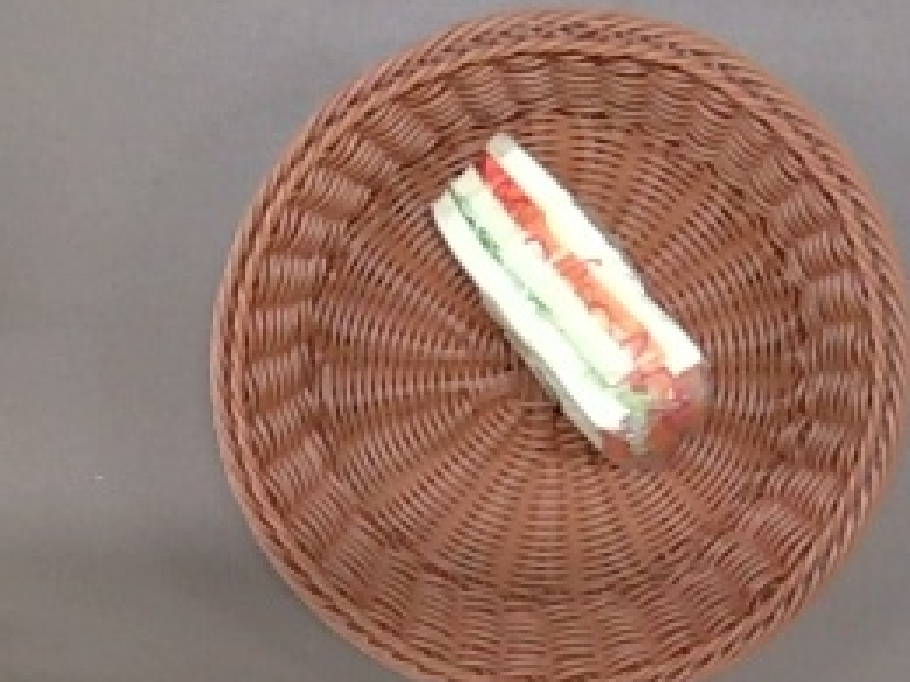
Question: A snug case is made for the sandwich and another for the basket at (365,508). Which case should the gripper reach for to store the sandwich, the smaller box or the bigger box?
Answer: The smaller box

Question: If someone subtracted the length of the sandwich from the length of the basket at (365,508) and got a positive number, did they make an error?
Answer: No

